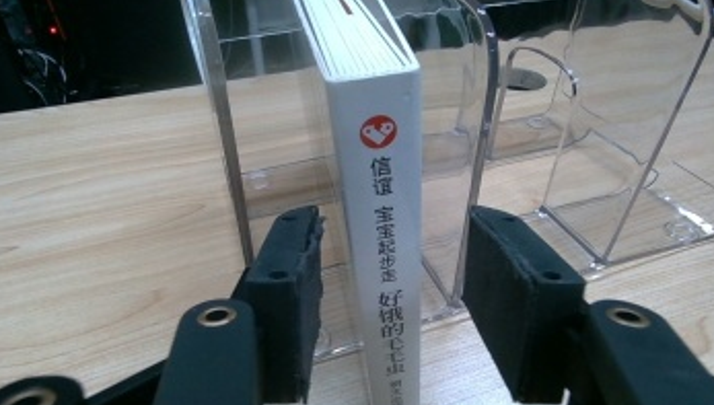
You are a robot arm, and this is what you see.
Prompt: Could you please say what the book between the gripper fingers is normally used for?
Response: It is normally used for reading.

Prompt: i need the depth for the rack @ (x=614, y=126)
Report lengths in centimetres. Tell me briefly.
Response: About 19.1 cm.

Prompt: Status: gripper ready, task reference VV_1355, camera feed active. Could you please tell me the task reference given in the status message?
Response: VV_1355

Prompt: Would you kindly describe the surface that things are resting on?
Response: They are resting on a light-coloured surface with a wood-grain pattern.

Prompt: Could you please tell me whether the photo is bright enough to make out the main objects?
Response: Yes, the lighting is bright enough to see the main objects clearly.

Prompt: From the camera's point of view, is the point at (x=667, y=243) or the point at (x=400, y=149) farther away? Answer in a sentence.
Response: I think the point at (x=667, y=243).

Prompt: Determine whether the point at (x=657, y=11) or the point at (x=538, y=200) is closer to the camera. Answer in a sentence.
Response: The point at (x=657, y=11) is in front.

